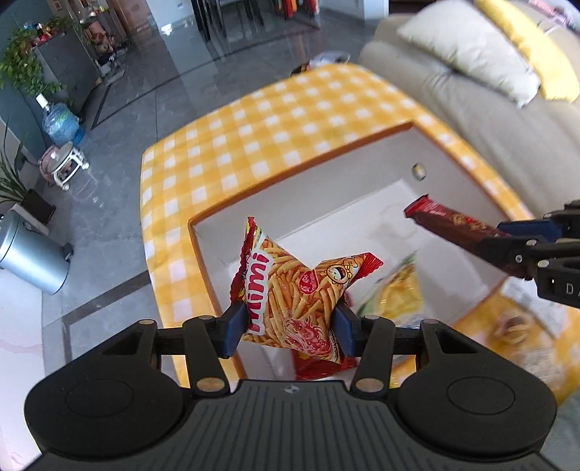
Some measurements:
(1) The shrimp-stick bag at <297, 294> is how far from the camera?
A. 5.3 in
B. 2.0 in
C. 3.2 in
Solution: A
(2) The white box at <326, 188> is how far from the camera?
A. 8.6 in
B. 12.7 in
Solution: B
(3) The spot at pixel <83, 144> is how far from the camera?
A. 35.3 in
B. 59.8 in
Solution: B
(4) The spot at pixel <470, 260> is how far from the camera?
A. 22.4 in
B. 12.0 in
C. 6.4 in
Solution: B
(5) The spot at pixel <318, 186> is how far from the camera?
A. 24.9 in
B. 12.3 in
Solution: B
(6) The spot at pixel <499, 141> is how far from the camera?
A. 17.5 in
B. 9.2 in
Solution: A
